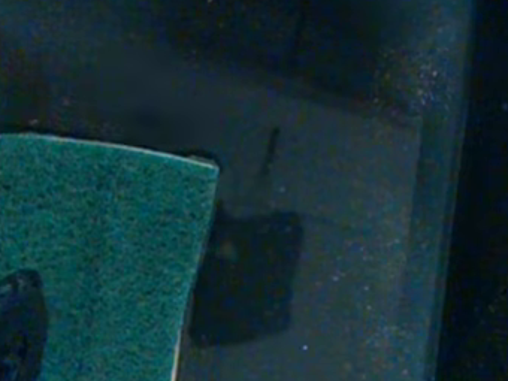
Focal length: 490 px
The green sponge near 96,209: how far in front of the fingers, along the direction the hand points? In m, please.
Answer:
0.029 metres
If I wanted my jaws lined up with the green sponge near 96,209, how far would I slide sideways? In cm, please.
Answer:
4.3 centimetres to the left
